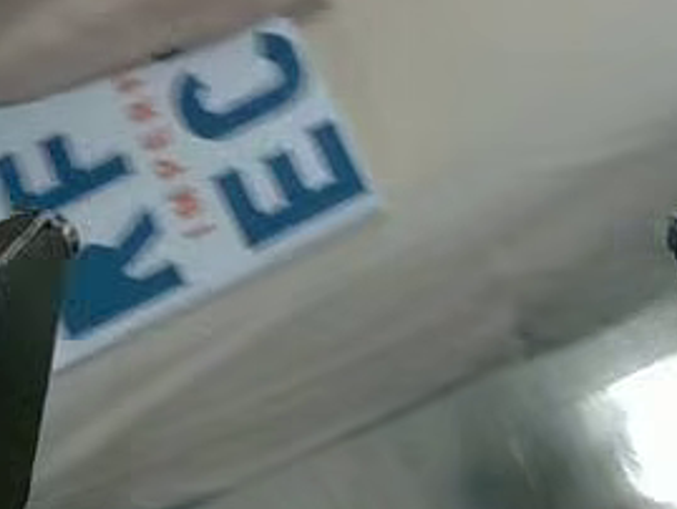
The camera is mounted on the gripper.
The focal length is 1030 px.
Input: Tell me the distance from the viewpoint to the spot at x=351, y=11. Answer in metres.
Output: About 0.349 m.
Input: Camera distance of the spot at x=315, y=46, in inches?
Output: About 13.7 in.
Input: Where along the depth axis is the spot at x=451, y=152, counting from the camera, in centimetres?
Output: About 35.2 cm.
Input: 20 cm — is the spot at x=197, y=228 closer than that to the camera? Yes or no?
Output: No.
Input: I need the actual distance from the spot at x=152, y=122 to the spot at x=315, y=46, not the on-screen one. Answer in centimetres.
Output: About 6.2 cm.
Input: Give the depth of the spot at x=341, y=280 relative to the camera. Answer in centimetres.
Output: About 35.4 cm.
